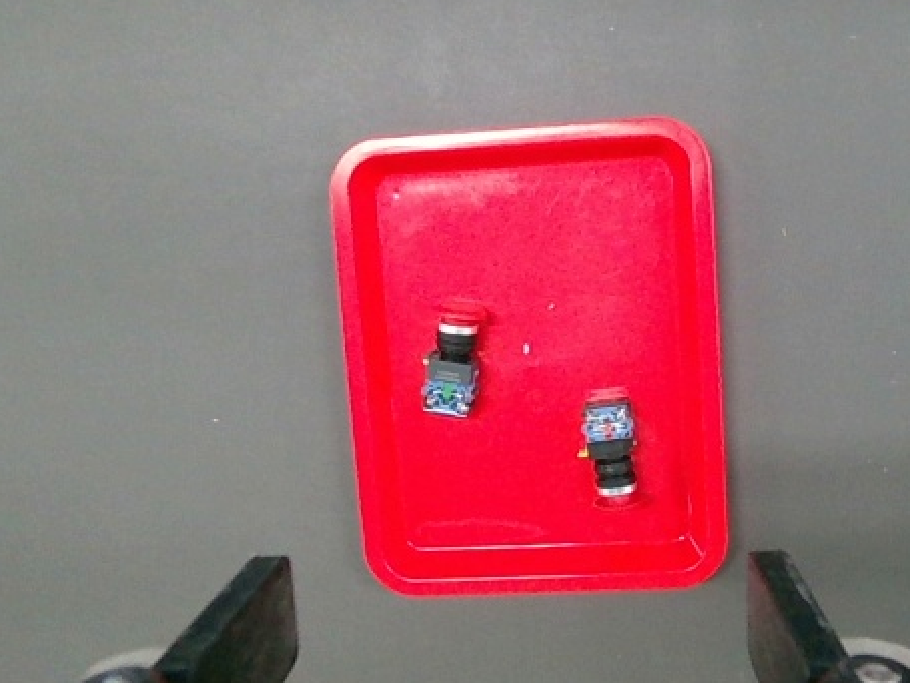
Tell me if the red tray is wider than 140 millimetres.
yes

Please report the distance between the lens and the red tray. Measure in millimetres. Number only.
562

